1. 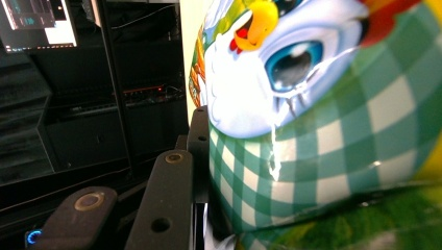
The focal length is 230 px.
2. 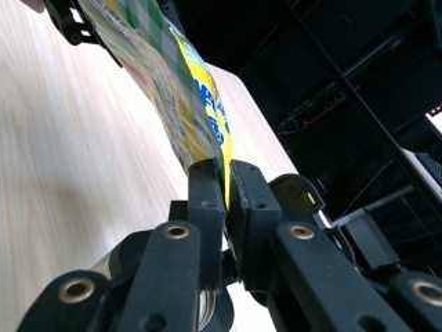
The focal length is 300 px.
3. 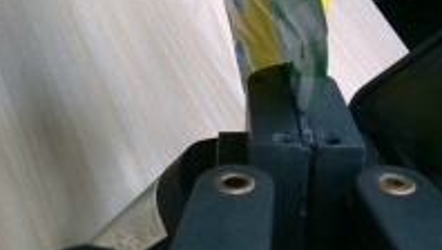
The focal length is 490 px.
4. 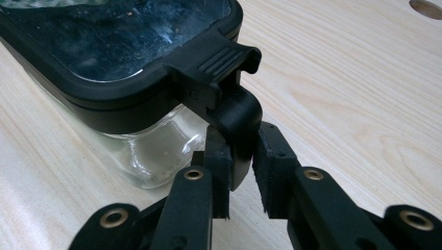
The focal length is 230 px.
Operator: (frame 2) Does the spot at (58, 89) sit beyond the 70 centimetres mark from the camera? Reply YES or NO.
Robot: NO.
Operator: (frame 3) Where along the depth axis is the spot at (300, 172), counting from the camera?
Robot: 8 centimetres.
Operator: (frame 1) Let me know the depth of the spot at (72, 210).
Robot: 6 centimetres.
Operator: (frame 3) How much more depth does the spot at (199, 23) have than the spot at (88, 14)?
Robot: 6 centimetres.
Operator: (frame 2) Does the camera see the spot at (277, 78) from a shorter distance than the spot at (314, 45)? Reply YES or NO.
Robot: NO.
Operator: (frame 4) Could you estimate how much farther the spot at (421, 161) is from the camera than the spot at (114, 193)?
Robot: 4 centimetres.
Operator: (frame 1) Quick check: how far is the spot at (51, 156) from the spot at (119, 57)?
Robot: 79 centimetres.
